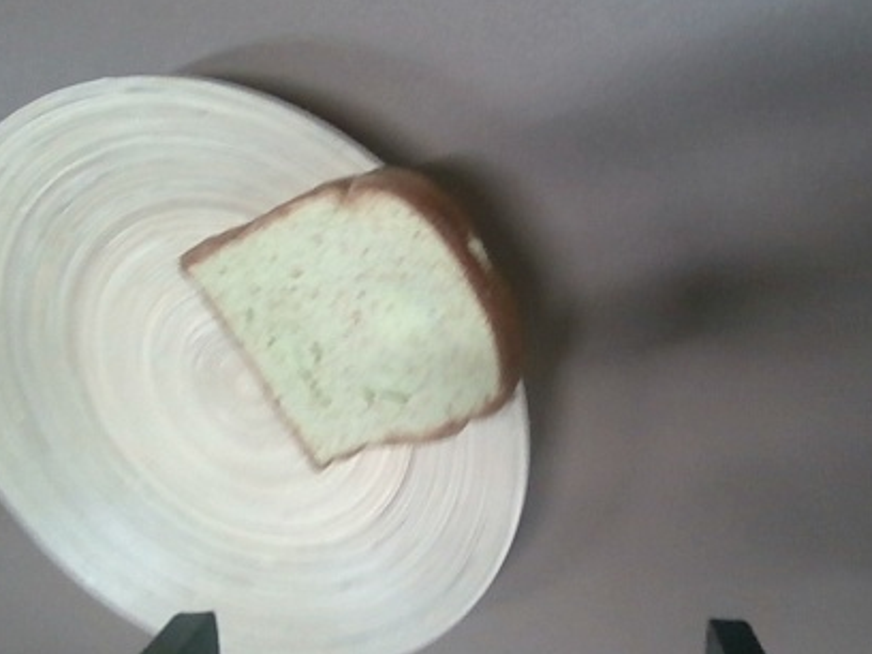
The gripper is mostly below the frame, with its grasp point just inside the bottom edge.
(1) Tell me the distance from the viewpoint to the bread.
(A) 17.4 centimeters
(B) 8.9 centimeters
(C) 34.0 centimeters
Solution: C
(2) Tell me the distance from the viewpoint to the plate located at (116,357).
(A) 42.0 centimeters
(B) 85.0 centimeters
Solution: A
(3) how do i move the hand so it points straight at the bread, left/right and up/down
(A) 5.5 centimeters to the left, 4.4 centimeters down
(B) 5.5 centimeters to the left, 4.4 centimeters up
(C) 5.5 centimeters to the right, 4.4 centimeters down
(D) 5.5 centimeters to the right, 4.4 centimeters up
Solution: B
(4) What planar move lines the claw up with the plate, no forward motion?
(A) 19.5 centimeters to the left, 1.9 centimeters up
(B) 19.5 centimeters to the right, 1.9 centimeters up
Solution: A
